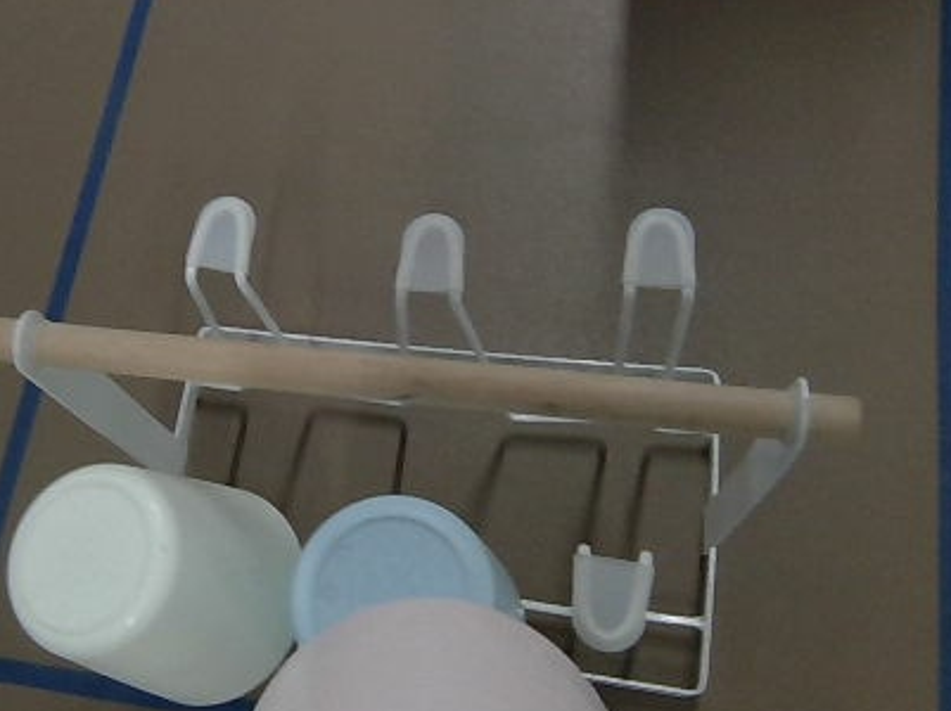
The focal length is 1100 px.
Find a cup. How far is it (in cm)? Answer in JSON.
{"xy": [145, 574], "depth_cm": 30.8}
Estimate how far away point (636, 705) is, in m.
0.428
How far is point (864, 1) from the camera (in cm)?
52.0
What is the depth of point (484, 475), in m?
0.467
